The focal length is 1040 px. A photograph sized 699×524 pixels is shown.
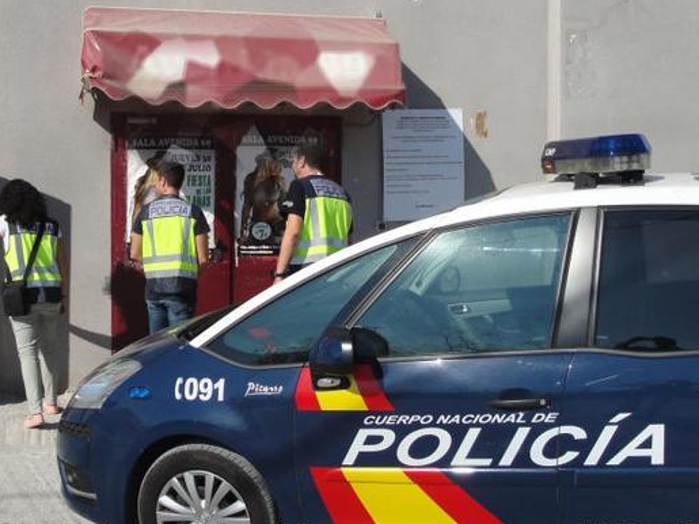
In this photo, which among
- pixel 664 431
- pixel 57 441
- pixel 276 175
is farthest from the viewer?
pixel 276 175

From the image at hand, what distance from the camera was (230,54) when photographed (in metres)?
7.35

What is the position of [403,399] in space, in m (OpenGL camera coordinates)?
(0.21, -0.53, -4.04)

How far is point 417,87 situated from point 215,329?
4455 mm

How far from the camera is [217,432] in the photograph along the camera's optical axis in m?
4.19

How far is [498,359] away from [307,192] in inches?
124

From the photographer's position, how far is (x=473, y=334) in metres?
4.13

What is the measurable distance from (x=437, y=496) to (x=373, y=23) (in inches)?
194

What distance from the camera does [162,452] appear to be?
4363 mm

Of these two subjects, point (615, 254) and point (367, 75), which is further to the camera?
point (367, 75)

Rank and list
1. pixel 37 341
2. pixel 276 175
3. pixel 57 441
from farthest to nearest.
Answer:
1. pixel 276 175
2. pixel 37 341
3. pixel 57 441

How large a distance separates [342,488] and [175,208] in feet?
10.6

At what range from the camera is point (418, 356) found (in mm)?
4106

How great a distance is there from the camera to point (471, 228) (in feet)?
13.9

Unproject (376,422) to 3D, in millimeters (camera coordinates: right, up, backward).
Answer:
(103, -621, -4056)

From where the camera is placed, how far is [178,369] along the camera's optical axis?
14.3ft

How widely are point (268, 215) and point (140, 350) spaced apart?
11.3ft

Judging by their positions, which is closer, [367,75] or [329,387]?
[329,387]

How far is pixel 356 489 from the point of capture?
13.4ft

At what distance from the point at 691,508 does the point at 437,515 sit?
907 millimetres

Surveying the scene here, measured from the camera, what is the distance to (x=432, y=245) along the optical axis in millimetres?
4253

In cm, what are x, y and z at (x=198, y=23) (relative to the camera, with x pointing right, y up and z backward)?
(-111, 176, -759)

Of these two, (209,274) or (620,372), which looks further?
(209,274)
